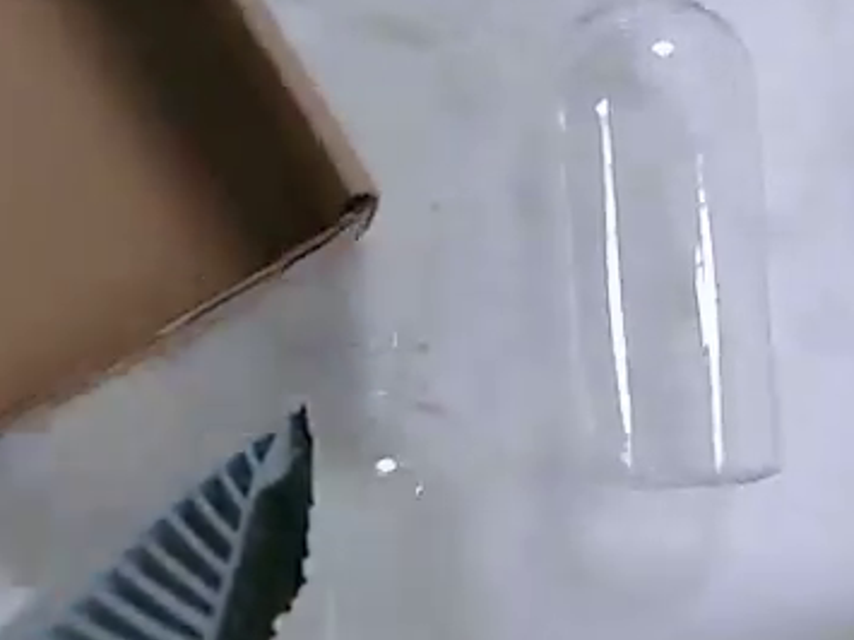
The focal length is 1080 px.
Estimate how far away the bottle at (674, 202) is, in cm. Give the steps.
Actual size ≈ 4.8 cm
Opposite edges: (562, 209), (763, 197)
Size in the image = sqrt((763 - 562)^2 + (209 - 197)^2) = 201 px
Distance from the camera = focal length * actual size / size in the image = 1080 * 4.8 / 201 = 25.8 cm
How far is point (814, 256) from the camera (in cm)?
25.5
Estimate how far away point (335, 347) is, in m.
0.244
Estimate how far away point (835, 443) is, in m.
0.249
